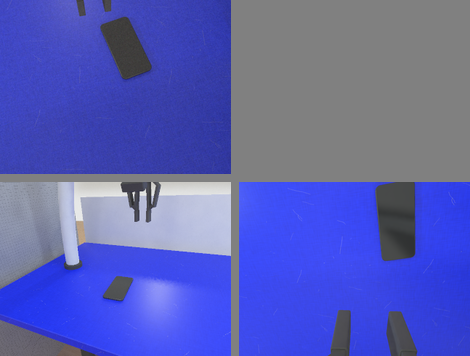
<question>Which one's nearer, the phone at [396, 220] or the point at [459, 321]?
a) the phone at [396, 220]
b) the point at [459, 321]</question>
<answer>a) the phone at [396, 220]</answer>
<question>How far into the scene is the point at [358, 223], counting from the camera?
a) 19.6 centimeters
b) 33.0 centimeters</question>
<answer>b) 33.0 centimeters</answer>
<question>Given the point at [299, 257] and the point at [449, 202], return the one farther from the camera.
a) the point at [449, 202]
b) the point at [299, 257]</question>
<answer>b) the point at [299, 257]</answer>
